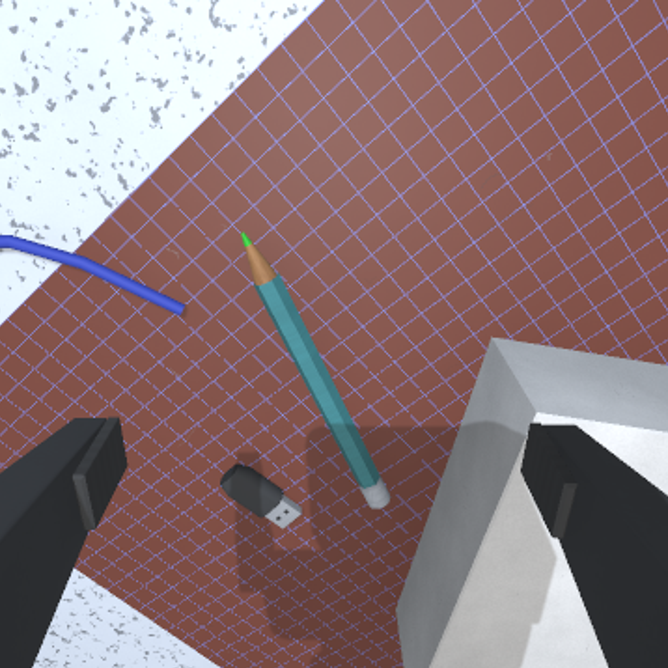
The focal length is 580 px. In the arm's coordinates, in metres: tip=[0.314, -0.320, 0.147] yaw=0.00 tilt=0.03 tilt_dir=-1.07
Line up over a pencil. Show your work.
Pencil: pixel (316, 375)
Spot straight below the gripper: (320, 259)
Gap right in the picture ≈ -0.001 m
Gap up in the picture ≈ -0.042 m
Picture right, in the arm's axes = (cos(yaw), sin(yaw)) = (cos(0.00), sin(0.00)) = (1.000, 0.000)
Picture up, in the arm's axes = (-sin(yaw), cos(yaw)) = (0.000, 1.000)
Move = gap right × picture right + gap up × picture up = -0.001 × (1.000, 0.000) + (-0.042) × (0.000, 1.000) = (-0.001, -0.042) m
New position = tip + move = (0.314, -0.320) + (-0.001, -0.042) = (0.313, -0.362) m
Length of the move = √((-0.001)² + (-0.042)²) = 0.042 m
Lined up before the move (within 0.02 m)? 0.042 ≥ 0.02, so no
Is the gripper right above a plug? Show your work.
Plug: pixel (260, 495)
Spot straight below the gripper: (320, 259)
Gap right in the picture ≈ -0.025 m
Gap up in the picture ≈ -0.100 m
Picture right, in the arm's axes = (cos(yaw), sin(yaw)) = (cos(0.00), sin(0.00)) = (1.000, 0.000)
Picture up, in the arm's axes = (-sin(yaw), cos(yaw)) = (0.000, 1.000)
Move = gap right × picture right + gap up × picture up = -0.025 × (1.000, 0.000) + (-0.100) × (0.000, 1.000) = (-0.025, -0.100) m
New position = tip + move = (0.314, -0.320) + (-0.025, -0.100) = (0.289, -0.420) m
Length of the move = √((-0.025)² + (-0.100)²) = 0.103 m
Lined up (within 0.02 m)? 0.103 ≥ 0.02, so no
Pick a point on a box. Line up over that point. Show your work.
Box: pixel (499, 555)
Spot straight below the gripper: (320, 259)
Gap right in the picture ≈ 0.062 m
Gap up in the picture ≈ -0.088 m
Picture right, in the arm's axes = (cos(yaw), sin(yaw)) = (cos(0.00), sin(0.00)) = (1.000, 0.000)
Picture up, in the arm's axes = (-sin(yaw), cos(yaw)) = (0.000, 1.000)
Move = gap right × picture right + gap up × picture up = 0.062 × (1.000, 0.000) + (-0.088) × (0.000, 1.000) = (0.062, -0.088) m
New position = tip + move = (0.314, -0.320) + (0.062, -0.088) = (0.376, -0.408) m
Length of the move = √(0.062² + (-0.088)²) = 0.108 m
Lined up before the move (within 0.02 m)? 0.108 ≥ 0.02, so no
